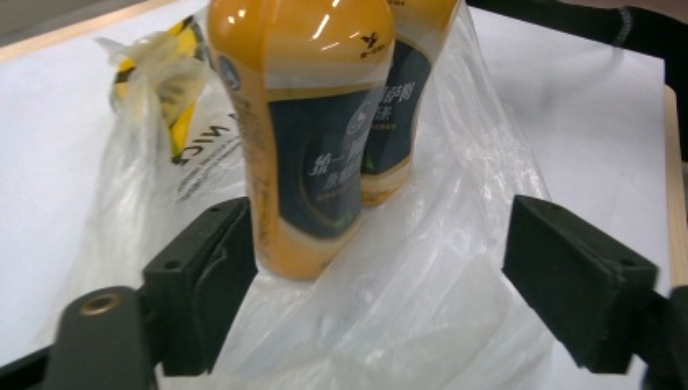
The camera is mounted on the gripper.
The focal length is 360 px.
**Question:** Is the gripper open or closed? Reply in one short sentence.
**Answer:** The gripper is open.

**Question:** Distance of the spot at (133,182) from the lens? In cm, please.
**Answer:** 20

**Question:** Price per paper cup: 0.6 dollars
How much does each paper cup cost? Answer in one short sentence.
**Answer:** Each paper cup costs 0.6 dollars.

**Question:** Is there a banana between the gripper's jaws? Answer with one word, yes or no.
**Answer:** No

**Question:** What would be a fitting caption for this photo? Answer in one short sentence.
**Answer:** Two orange drink bottles sit with a clear plastic bag on a white surface.

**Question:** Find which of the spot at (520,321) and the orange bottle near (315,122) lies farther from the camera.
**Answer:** spot at (520,321)

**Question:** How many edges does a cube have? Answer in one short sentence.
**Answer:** A cube has 12 edges.

